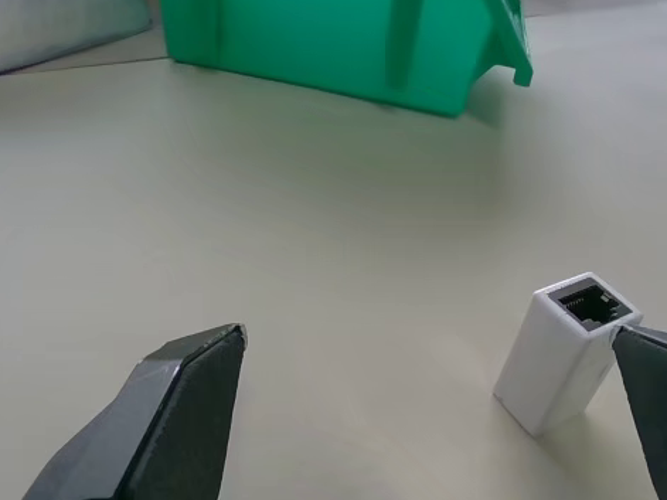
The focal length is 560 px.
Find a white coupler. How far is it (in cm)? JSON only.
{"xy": [564, 349], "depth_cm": 12.0}
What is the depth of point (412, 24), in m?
0.226
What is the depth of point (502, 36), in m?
0.224
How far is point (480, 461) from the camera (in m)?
0.134
